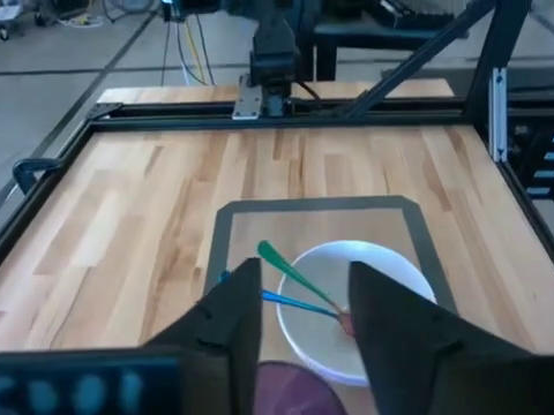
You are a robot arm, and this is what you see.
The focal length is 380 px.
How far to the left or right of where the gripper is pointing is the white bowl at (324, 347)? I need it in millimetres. Right by 37 mm
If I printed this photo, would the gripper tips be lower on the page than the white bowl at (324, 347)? No
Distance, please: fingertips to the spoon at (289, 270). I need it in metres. Approximately 0.27 m
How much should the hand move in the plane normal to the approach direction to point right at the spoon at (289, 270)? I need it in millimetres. Right by 3 mm; down by 131 mm
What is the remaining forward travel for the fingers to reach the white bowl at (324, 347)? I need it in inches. Approximately 8 in
